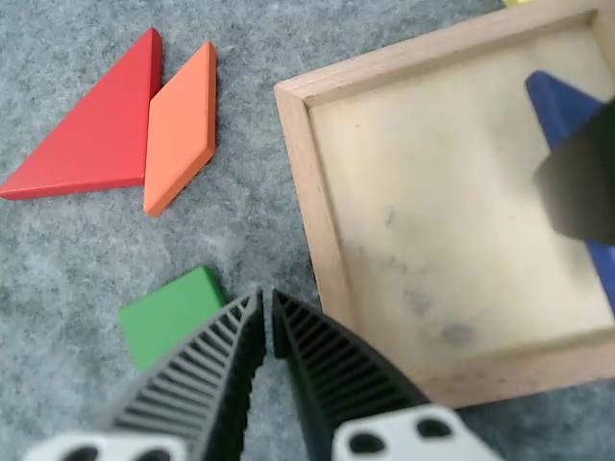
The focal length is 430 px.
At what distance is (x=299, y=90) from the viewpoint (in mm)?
162

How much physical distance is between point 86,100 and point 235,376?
0.141m

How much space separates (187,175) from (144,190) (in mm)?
17

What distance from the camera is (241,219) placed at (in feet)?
0.517

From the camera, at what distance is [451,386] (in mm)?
130

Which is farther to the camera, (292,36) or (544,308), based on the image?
(292,36)

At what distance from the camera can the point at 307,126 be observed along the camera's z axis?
0.158 metres

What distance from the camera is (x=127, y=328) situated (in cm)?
14.7

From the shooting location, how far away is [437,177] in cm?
14.8

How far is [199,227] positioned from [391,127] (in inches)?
3.08

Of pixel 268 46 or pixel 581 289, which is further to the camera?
pixel 268 46

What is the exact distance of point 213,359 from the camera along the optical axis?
0.095m

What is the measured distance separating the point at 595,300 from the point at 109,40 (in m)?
0.205

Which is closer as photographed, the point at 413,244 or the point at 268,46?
the point at 413,244

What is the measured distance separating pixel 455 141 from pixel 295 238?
0.065 m

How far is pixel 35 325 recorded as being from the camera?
0.162 meters

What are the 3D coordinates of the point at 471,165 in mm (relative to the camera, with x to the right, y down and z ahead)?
(56, -23, 147)

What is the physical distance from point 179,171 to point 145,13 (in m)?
0.077

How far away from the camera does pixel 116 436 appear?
2.81 inches

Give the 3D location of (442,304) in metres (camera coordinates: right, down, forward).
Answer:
(0.043, 0.023, 0.138)

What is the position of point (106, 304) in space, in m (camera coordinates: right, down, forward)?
(-0.073, 0.027, 0.160)
